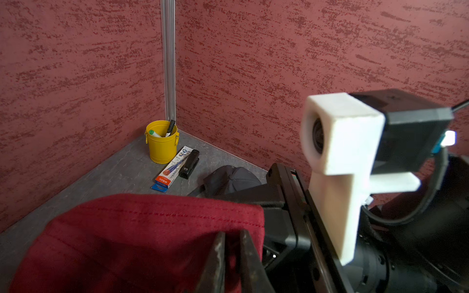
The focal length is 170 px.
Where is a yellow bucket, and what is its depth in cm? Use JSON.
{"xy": [163, 147], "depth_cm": 55.1}
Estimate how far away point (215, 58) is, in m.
0.586
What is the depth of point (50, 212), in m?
0.409
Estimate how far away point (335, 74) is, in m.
0.478
